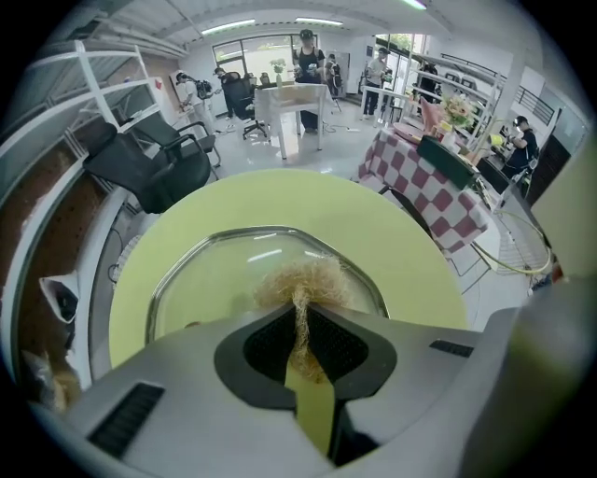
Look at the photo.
### What margin of depth does point (172,283) have over the tan fibre scrubber at (303,279)?
A) 0.02 m B) 0.04 m
B) 0.04 m

### In three-dimensional space, how far apart are point (391,149) and the tan fibre scrubber at (303,279)?
A) 0.36 m B) 0.17 m C) 1.66 m D) 0.77 m
D) 0.77 m

### Which sits closer to the camera, point (373,203) or point (218,261), in this frame?
A) point (373,203) B) point (218,261)
B) point (218,261)

### Depth estimate for point (391,149), please.
A) 1.05 m B) 0.29 m C) 1.99 m D) 0.56 m
D) 0.56 m

### Does point (249,150) appear deeper in the image than point (224,140)?
A) Yes B) No
B) No

### How far away does point (286,302) sit from the point where this was shot?
A) 0.03 m B) 0.21 m C) 0.05 m D) 0.10 m
D) 0.10 m

### Point (172,283) is how far from point (249,150)?
A) 1.27 m B) 2.22 m
B) 2.22 m

